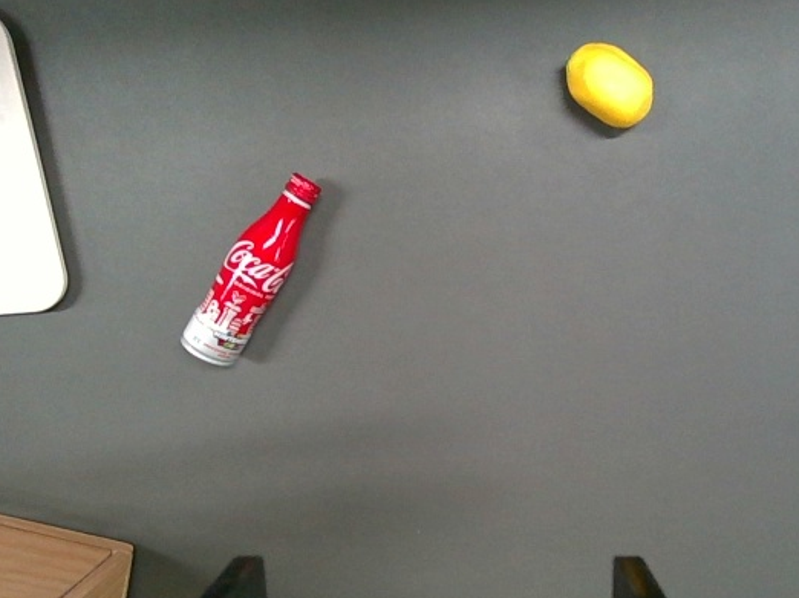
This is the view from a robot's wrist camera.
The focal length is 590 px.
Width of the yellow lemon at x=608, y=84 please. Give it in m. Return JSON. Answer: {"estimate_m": 0.057}
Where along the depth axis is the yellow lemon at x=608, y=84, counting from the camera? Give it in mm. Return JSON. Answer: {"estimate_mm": 494}
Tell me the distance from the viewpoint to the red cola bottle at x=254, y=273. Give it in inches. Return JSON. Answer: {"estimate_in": 20.8}
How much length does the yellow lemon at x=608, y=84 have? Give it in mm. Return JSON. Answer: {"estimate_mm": 83}
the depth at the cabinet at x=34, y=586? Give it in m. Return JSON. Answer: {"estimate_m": 0.532}
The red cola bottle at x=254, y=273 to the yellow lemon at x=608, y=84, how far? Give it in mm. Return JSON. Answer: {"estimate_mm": 347}
